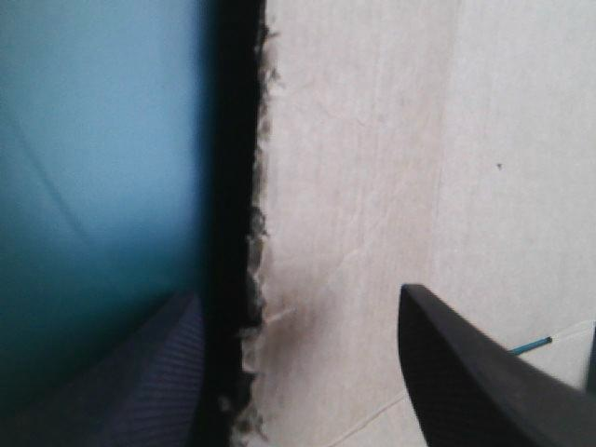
Q: Between pixel [86, 331] and pixel [193, 142], how far is it?
(A) 36 millimeters
(B) 25 millimeters
(C) 53 millimeters
A: C
Q: Between pixel [548, 380] and pixel [113, 88], how far is it?
(A) 196 millimeters
(B) 104 millimeters
A: B
Q: Between pixel [104, 36] and pixel [94, 173], how far is it?
(A) 17 millimeters
(B) 57 millimeters
(C) 31 millimeters
(D) 103 millimeters
A: C
Q: Guess how far pixel [104, 36] is from the lens.
(A) 27 millimeters
(B) 106 millimeters
(C) 14 millimeters
(D) 54 millimeters
A: B
Q: Measured from the camera, is pixel [193, 142] farther than pixel [548, 380]?
(A) No
(B) Yes
A: B
